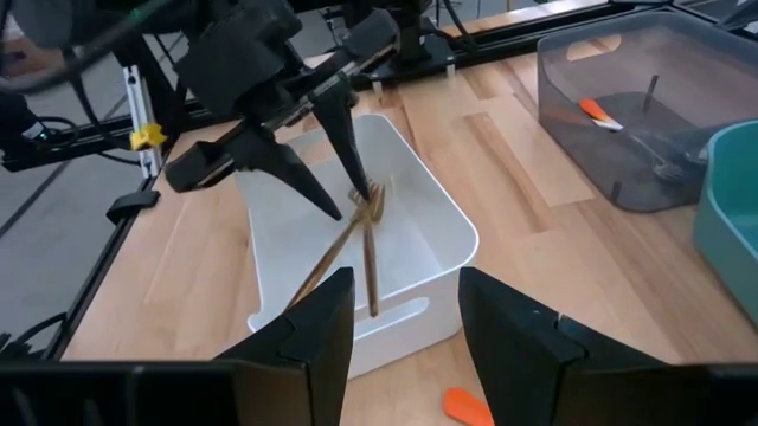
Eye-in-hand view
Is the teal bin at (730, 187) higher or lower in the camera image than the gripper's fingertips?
In the camera image, the teal bin at (730, 187) appears higher than the gripper's fingertips.

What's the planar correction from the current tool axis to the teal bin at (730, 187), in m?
The sideways and vertical offset from the gripper's axis to the teal bin at (730, 187) is 0.241 metres to the right and 0.021 metres down.

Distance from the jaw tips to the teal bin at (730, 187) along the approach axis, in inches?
The forward distance from the fingertips along the gripper's pointing direction to the teal bin at (730, 187) is 6.5 inches.

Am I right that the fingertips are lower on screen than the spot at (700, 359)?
No.

